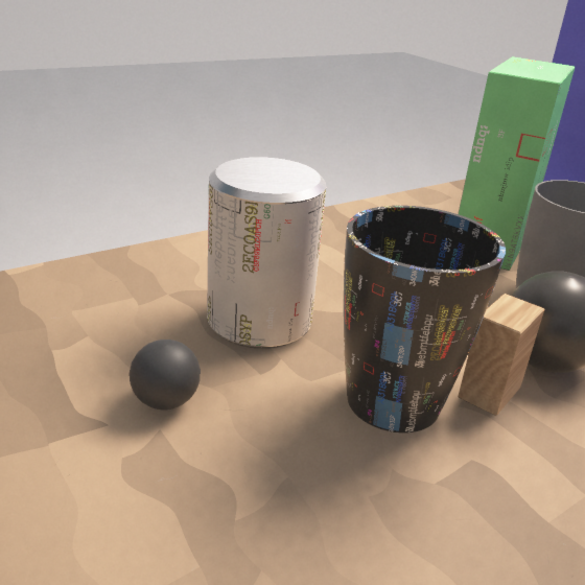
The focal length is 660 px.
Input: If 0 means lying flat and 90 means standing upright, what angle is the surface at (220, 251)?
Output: approx. 90°
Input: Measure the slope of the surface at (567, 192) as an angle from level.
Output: approx. 90°
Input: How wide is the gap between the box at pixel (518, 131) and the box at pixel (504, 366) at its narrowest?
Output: approx. 16 centimetres
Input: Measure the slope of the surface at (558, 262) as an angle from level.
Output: approx. 87°
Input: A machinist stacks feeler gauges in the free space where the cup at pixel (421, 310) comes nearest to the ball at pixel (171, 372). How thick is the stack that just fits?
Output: approx. 8 centimetres
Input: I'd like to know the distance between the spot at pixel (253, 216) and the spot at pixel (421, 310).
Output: approx. 12 centimetres
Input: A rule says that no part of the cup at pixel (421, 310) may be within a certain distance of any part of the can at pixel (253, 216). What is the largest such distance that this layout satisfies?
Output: approx. 4 centimetres
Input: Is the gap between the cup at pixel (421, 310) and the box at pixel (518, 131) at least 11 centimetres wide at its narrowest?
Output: yes
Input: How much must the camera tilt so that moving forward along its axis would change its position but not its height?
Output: approx. 30°
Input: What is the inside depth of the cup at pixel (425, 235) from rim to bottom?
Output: approx. 10 centimetres
